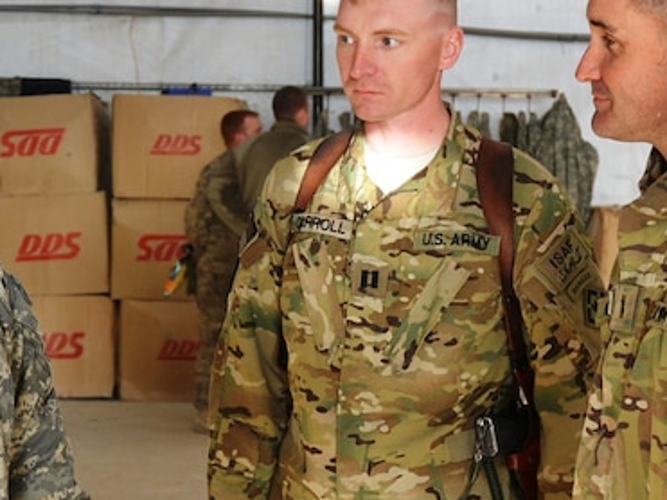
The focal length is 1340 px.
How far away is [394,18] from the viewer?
2286 millimetres

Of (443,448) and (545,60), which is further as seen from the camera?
(545,60)

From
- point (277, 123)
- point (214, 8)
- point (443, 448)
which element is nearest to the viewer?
point (443, 448)

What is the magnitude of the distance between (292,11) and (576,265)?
22.6 ft

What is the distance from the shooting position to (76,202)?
8.55 metres

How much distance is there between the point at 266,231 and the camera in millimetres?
2402

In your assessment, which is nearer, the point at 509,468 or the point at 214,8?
the point at 509,468

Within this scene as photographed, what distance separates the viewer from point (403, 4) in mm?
2291

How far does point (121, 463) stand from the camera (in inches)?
266

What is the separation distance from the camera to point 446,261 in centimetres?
224

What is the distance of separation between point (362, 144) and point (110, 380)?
6.52 meters

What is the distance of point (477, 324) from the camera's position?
7.31 feet

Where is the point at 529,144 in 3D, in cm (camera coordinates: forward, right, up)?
(848, 123, 66)

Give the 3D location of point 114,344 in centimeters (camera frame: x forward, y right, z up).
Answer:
(866, -143, -61)

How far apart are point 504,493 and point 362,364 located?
1.03ft

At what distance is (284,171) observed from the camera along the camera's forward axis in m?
2.42

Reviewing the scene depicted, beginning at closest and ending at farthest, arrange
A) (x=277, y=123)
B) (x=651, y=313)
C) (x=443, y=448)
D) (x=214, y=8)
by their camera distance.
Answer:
(x=651, y=313) < (x=443, y=448) < (x=277, y=123) < (x=214, y=8)

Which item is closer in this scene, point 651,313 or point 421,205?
point 651,313

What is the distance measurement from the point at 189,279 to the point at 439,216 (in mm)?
5670

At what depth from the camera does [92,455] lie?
693cm

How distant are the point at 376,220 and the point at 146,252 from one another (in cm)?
639

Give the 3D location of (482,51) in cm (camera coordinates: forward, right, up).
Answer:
(895, 99, 132)

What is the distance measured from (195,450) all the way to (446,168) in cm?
504
